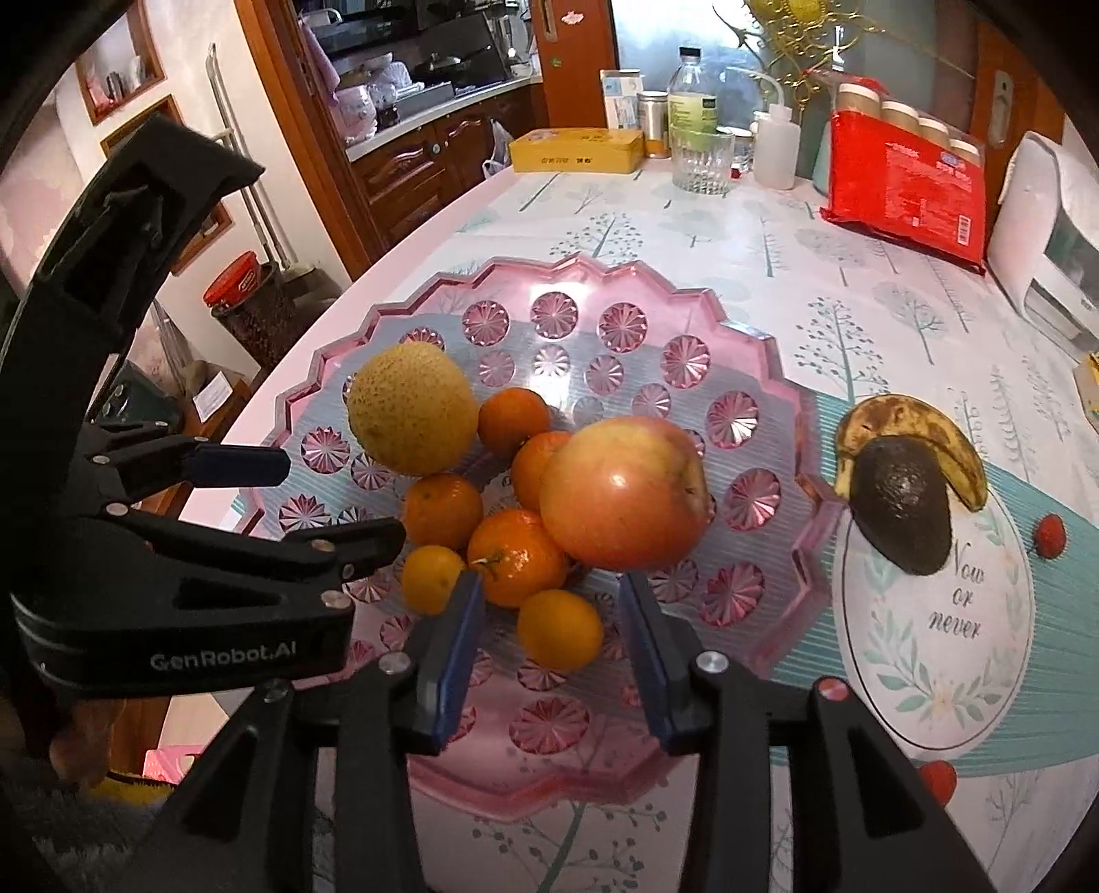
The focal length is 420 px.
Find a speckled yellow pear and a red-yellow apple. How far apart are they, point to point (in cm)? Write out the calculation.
Speckled yellow pear: pixel (411, 407), depth ≈ 17.2 cm
Red-yellow apple: pixel (622, 493), depth ≈ 14.2 cm
Difference across the image ≈ 9.1 cm
Depth difference = 17.2 - 14.2 = 3.0 cm
Total distance = √(difference across the image² + depth difference²) = √(9.1² + 3.0²) = 9.6 cm
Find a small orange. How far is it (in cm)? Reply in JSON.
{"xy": [560, 629], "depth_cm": 14.9}
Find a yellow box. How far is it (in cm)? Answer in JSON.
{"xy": [575, 152], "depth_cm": 46.1}
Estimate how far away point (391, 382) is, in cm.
16.9
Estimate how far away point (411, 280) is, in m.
0.37
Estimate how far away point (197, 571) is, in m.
0.07
